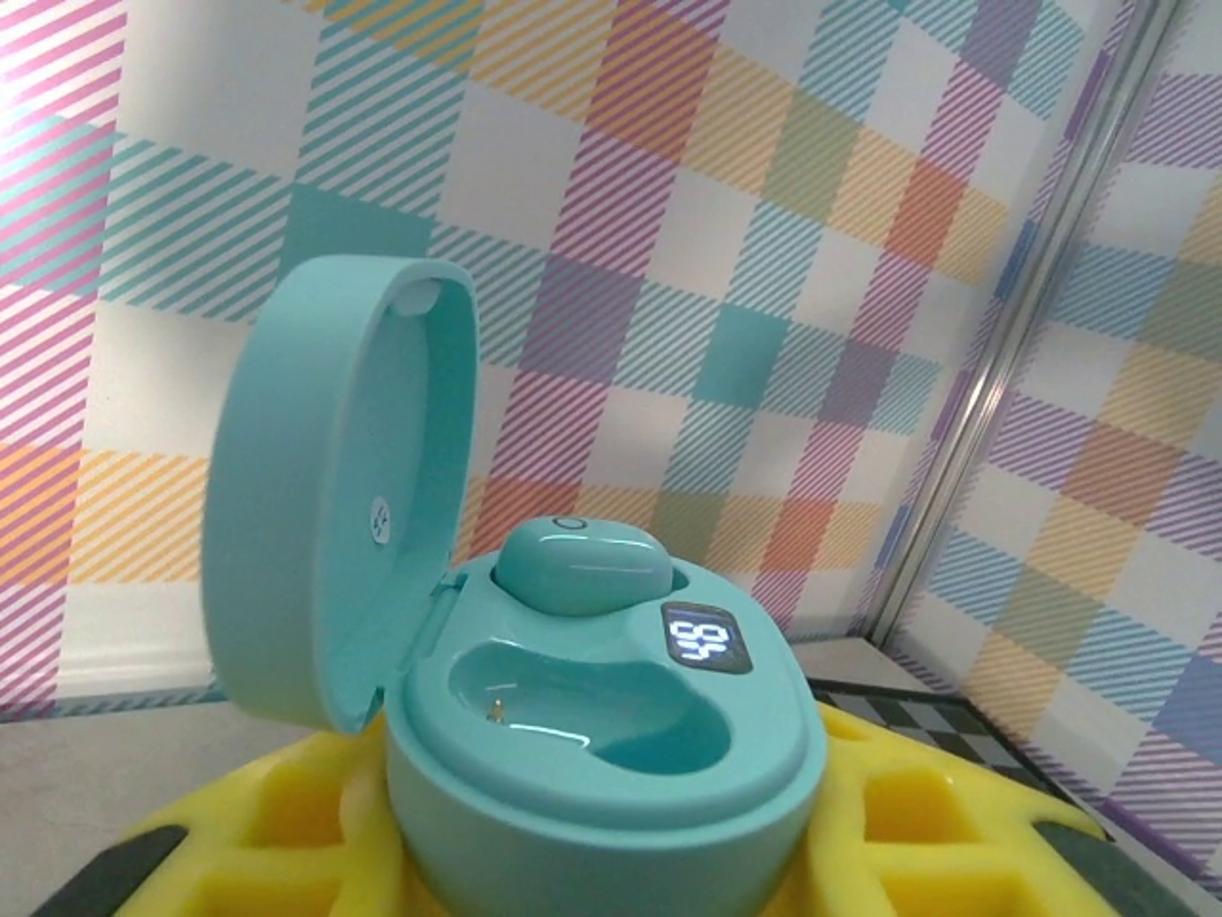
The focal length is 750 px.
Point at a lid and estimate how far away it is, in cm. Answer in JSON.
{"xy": [316, 539], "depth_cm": 5.5}
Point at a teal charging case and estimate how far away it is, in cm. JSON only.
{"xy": [527, 768], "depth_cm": 5.6}
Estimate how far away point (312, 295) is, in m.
0.06
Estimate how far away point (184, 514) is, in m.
0.47
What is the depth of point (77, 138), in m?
0.37
